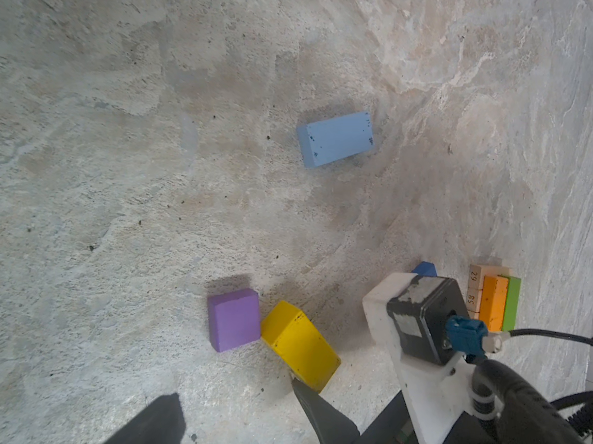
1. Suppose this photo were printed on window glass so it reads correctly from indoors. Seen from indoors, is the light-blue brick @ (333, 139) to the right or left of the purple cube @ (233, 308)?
Right
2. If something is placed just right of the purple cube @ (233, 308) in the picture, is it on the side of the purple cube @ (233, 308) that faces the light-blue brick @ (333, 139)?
Yes
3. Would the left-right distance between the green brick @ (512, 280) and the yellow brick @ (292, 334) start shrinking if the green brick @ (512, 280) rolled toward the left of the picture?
Yes
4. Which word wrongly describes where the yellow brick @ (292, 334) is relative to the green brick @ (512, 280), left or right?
Right
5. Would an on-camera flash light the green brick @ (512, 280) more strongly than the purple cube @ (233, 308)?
No
